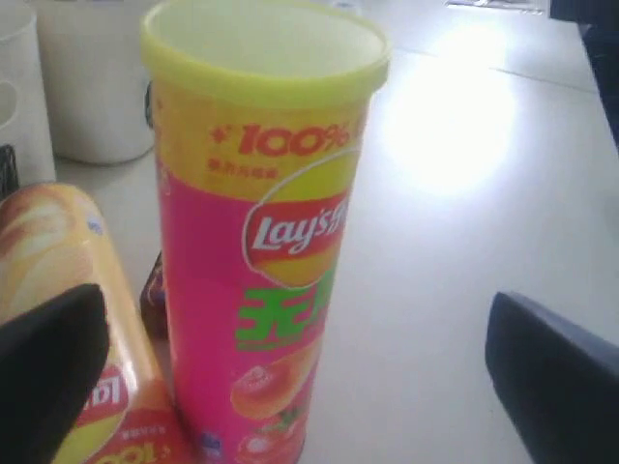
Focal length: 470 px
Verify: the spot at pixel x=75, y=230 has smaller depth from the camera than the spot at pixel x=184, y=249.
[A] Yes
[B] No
[B] No
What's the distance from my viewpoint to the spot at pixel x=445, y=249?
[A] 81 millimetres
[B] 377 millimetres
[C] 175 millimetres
[B] 377 millimetres
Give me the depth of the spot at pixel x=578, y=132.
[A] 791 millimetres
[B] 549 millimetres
[B] 549 millimetres
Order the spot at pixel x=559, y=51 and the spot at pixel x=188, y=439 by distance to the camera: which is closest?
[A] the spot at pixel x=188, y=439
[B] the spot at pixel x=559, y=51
[A] the spot at pixel x=188, y=439
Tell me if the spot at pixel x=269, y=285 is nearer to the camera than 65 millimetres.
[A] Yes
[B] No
[B] No
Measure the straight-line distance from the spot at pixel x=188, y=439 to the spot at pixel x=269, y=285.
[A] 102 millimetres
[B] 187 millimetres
[A] 102 millimetres
